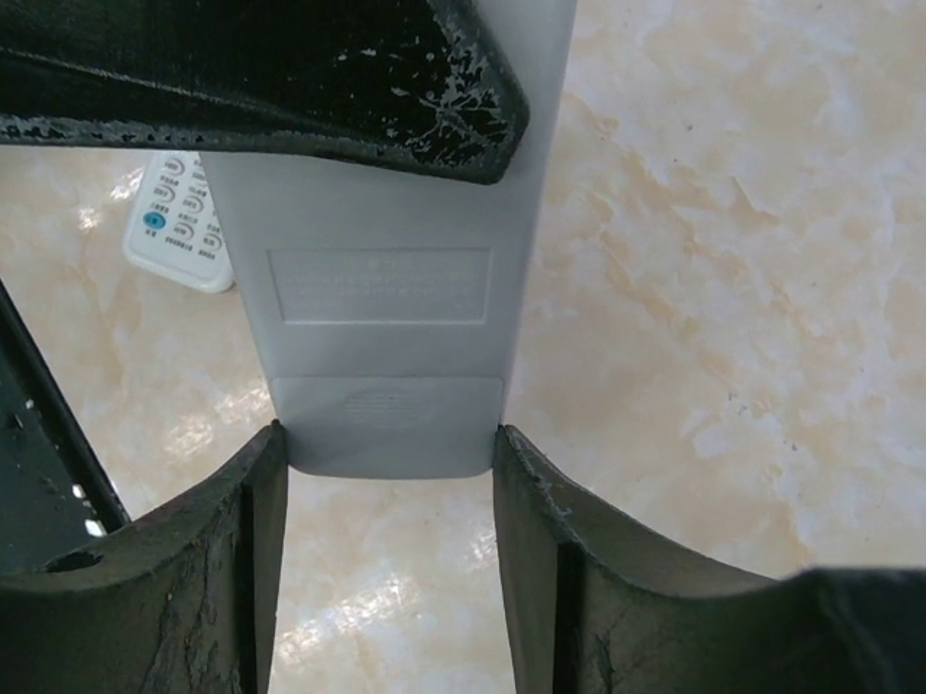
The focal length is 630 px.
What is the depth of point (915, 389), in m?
0.267
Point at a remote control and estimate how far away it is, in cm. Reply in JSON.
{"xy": [174, 246], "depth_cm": 25.2}
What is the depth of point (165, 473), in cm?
28.0
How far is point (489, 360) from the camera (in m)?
0.123
